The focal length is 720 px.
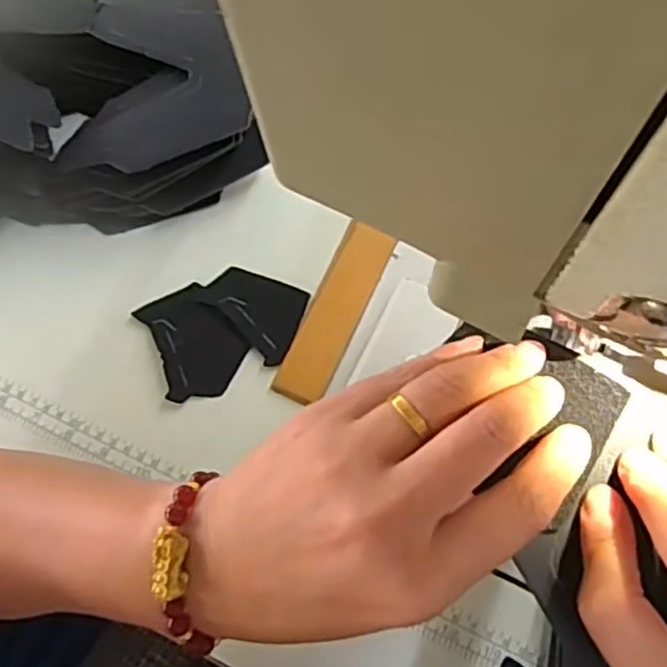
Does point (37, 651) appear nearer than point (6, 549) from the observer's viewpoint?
No

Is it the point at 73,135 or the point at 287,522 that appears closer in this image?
the point at 287,522

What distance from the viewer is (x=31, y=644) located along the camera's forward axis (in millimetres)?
824

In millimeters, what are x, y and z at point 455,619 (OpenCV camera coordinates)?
(69, 162, 405)

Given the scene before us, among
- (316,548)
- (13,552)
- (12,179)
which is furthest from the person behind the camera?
(12,179)

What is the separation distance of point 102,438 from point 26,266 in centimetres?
13.5

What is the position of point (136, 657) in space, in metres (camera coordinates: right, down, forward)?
(-0.154, 0.254, 0.561)

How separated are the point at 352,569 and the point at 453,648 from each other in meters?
0.221

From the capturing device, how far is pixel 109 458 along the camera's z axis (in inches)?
17.25

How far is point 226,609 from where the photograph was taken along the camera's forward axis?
0.248m

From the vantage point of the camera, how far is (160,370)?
45.7 centimetres

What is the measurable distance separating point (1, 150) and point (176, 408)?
198 mm

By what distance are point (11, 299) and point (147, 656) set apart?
0.967ft

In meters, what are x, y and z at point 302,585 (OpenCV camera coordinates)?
(-0.010, 0.080, 0.226)

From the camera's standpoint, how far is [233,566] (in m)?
0.240

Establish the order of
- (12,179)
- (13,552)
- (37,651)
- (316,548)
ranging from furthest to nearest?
(37,651), (12,179), (13,552), (316,548)

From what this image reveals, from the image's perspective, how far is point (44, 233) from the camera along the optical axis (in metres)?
0.491

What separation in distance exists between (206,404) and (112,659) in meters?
0.264

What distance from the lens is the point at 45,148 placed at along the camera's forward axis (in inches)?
17.98

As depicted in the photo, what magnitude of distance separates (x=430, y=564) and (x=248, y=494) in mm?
66

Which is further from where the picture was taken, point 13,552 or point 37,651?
point 37,651

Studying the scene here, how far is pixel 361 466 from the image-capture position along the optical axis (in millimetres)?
217

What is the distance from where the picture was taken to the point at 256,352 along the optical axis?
0.461 meters
